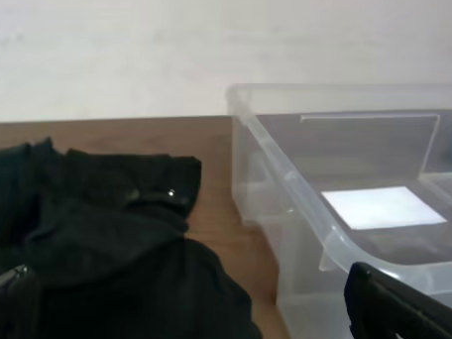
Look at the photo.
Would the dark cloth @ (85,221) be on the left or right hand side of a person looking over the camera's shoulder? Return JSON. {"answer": "left"}
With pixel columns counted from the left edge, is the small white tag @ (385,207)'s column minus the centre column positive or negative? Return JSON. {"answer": "positive"}
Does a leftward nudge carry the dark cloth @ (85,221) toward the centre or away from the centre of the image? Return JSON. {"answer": "away from the centre"}
